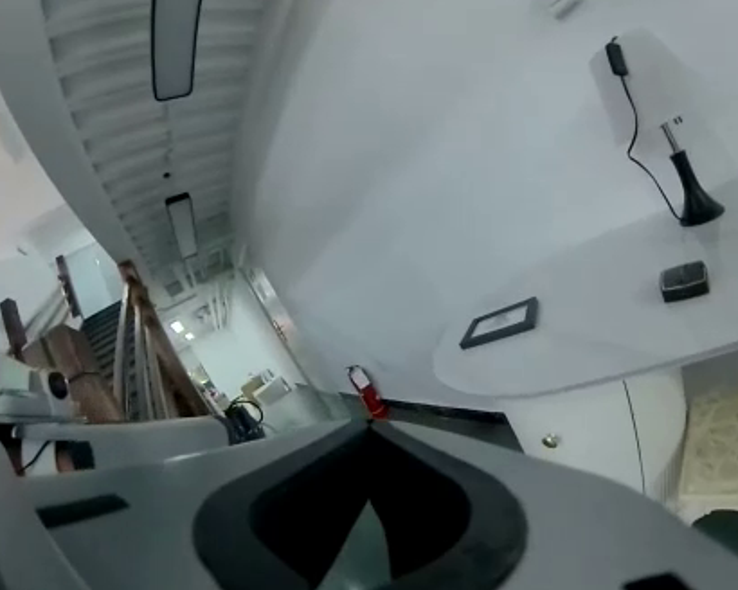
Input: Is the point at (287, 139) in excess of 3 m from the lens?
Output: no
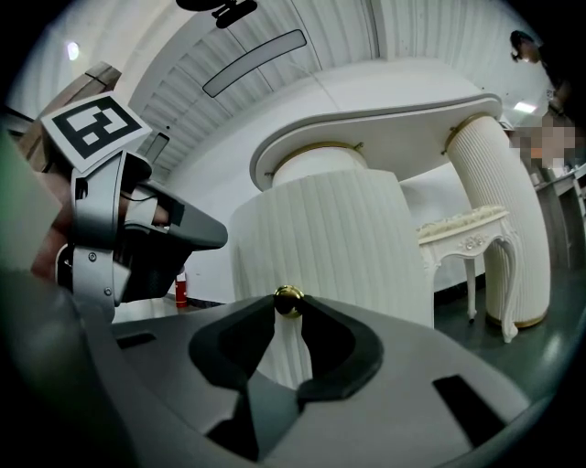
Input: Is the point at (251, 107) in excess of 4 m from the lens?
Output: no
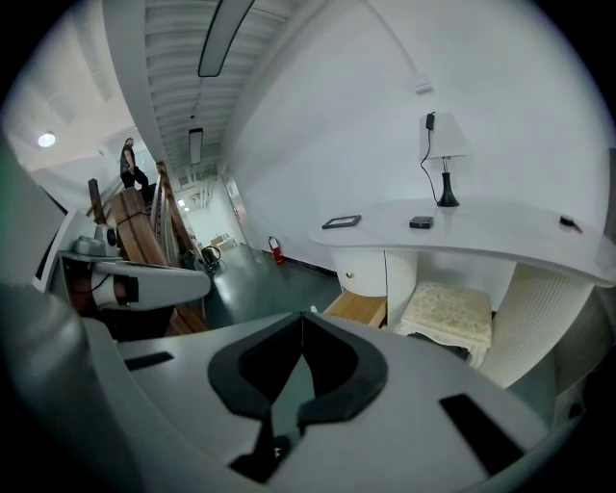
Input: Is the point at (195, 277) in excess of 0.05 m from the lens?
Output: yes
